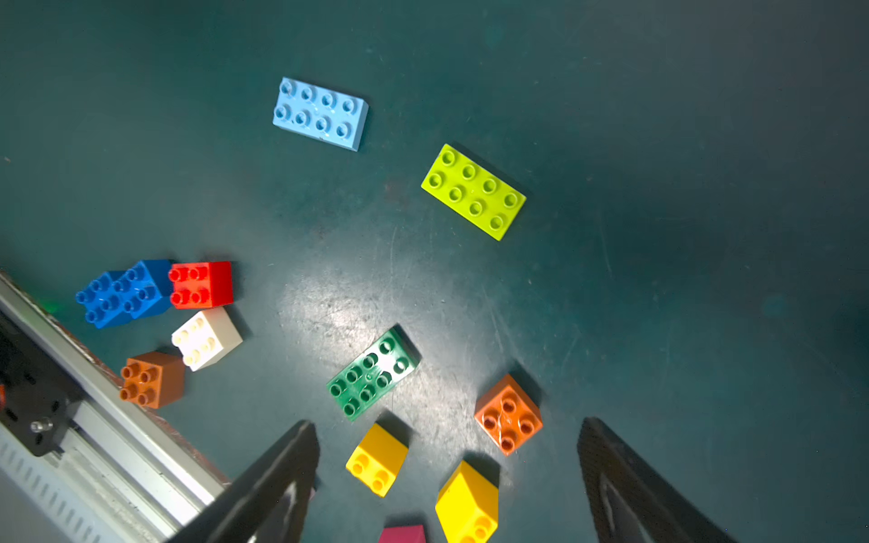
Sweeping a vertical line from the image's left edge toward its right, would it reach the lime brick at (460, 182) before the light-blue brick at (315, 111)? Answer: no
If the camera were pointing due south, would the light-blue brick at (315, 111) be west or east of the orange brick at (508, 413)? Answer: east
